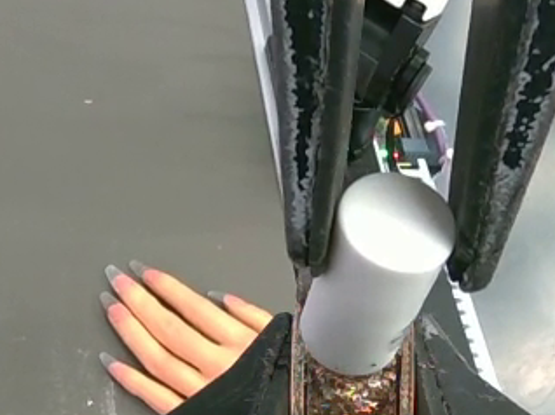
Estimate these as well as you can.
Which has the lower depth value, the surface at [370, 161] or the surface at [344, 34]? the surface at [344, 34]
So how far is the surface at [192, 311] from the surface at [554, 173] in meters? around 0.356 m
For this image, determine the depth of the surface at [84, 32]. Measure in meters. around 0.539 m
